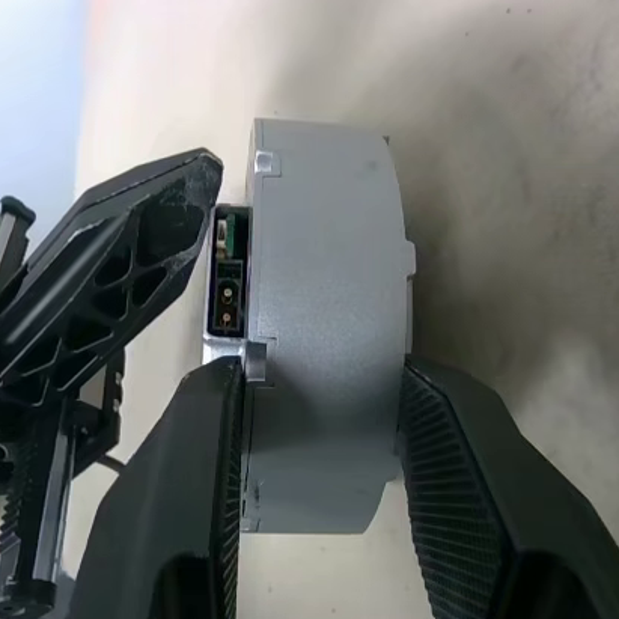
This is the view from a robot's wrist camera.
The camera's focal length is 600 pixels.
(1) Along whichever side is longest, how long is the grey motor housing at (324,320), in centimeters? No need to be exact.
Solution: 7
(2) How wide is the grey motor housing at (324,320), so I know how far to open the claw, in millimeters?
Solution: 35
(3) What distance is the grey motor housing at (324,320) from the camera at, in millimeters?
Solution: 90
